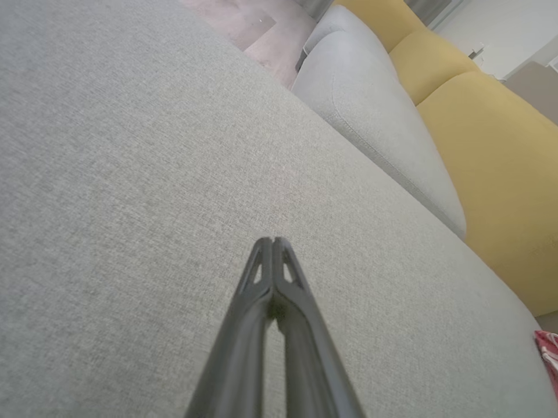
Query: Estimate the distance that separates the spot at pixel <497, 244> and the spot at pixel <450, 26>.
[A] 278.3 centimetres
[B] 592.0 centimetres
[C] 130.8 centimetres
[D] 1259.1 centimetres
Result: A
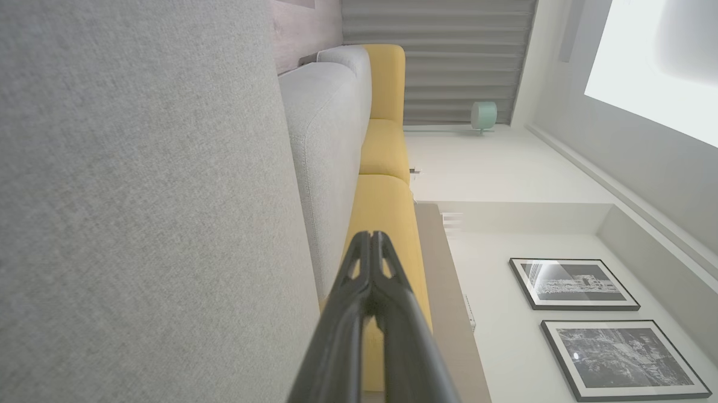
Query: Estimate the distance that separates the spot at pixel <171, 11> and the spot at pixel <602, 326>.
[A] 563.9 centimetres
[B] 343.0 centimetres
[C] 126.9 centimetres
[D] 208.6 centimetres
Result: D
